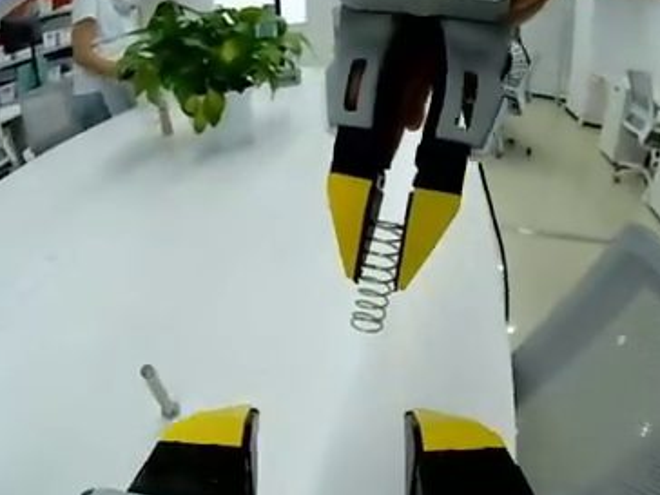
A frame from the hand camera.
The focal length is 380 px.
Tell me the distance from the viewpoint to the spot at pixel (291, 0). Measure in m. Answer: 4.860 m
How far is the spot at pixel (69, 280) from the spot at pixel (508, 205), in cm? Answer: 231.3 cm
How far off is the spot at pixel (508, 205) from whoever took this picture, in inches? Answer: 86.4 in
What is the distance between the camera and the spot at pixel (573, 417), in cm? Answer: 23.8 cm
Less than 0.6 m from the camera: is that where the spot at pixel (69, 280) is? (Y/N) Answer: Y
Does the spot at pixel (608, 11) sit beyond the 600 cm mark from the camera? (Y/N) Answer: N
